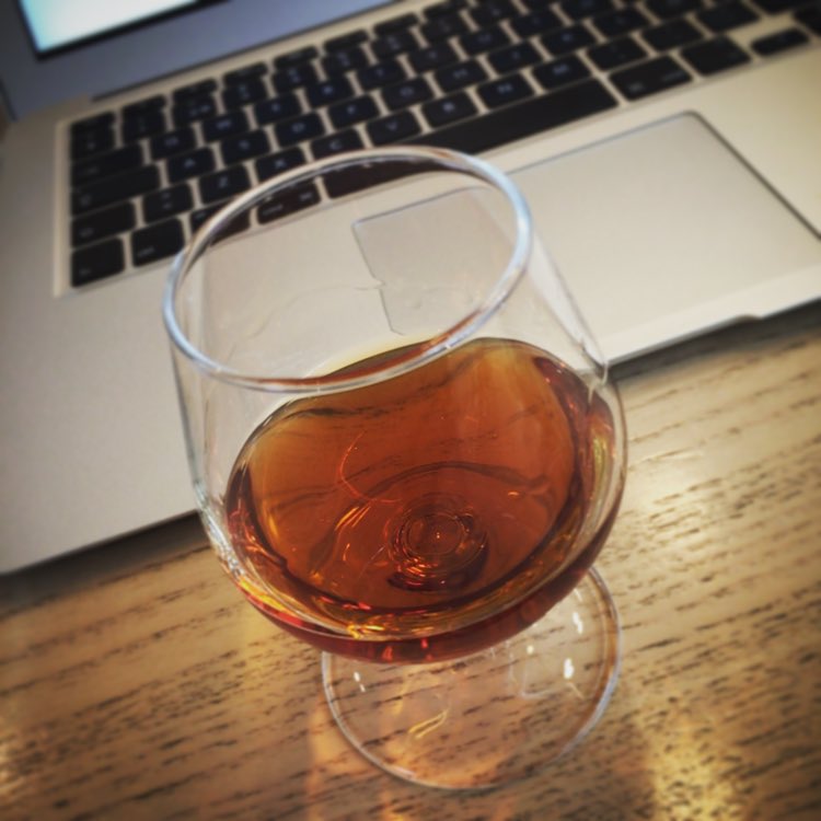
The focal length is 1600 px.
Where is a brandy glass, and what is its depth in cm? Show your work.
Pixel: (409, 453)
Opposite edges: (313, 164), (510, 777)
Size in pixels = sqrt((510 - 313)^2 + (777 - 164)^2) = 644 px
Physical size ≈ 13.3 cm
Distance = focal length * physical size / size in pixels = 1600 * 13.3 / 644 = 33.0 cm
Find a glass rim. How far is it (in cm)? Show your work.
Pixel: (405, 353)
Opposite edges: (165, 326), (530, 218)
Size in pixels = sqrt((530 - 165)^2 + (326 - 218)^2) = 381 px
Physical size ≈ 7.0 cm
Distance = focal length * physical size / size in pixels = 1600 * 7.0 / 381 = 29.4 cm
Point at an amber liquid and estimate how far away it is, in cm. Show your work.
Pixel: (424, 505)
Opposite edges: (243, 574), (611, 436)
Size in pixels = sqrt((611 - 243)^2 + (574 - 436)^2) = 393 px
Physical size ≈ 8.0 cm
Distance = focal length * physical size / size in pixels = 1600 * 8.0 / 393 = 32.6 cm
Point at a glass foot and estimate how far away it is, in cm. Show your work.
Pixel: (486, 700)
Opposite edges: (350, 741), (617, 658)
Size in pixels = sqrt((617 - 350)^2 + (741 - 658)^2) = 280 px
Physical size ≈ 6.0 cm
Distance = focal length * physical size / size in pixels = 1600 * 6.0 / 280 = 34.3 cm
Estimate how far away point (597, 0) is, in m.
0.506
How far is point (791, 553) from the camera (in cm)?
34.9
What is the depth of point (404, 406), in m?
0.339
